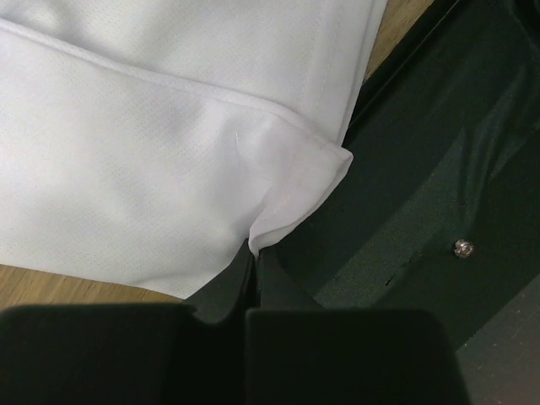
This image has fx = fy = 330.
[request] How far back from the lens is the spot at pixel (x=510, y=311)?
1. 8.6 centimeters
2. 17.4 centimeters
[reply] 2
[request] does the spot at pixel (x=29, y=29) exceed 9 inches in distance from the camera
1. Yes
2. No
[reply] 2
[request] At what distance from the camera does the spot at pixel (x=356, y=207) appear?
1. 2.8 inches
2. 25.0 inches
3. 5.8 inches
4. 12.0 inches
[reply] 3
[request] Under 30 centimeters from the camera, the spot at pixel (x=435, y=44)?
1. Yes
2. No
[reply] 1
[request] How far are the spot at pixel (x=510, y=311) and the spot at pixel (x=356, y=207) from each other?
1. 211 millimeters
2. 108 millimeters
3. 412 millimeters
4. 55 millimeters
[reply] 2
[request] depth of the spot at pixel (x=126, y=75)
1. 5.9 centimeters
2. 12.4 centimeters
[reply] 2
